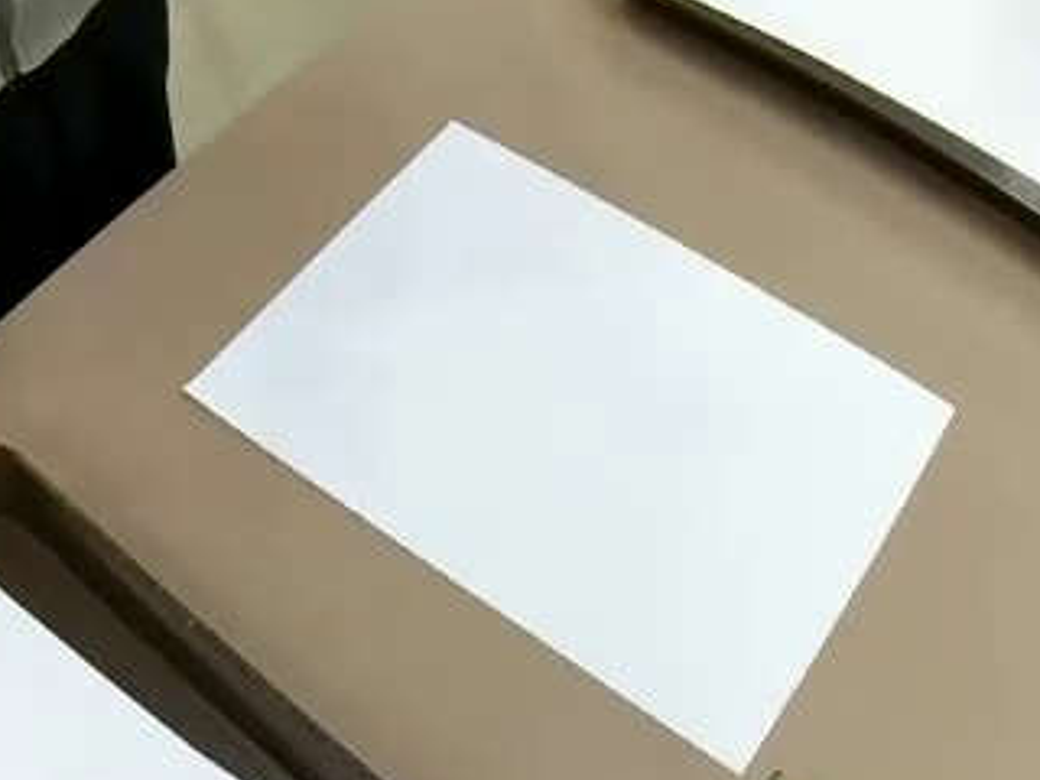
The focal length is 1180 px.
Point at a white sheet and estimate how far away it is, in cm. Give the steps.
Location: (602, 430)
Opposite edges: (330, 247), (850, 593)
Apparent span = √((850 - 330)² + (593 - 247)²) = 625 px
Physical span ≈ 29.3 cm
Depth = focal length × physical span / apparent span = 1180 × 29.3 / 625 = 55.3 cm
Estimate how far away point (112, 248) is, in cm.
57.4
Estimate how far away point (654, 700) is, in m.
0.461
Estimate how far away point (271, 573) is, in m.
0.492
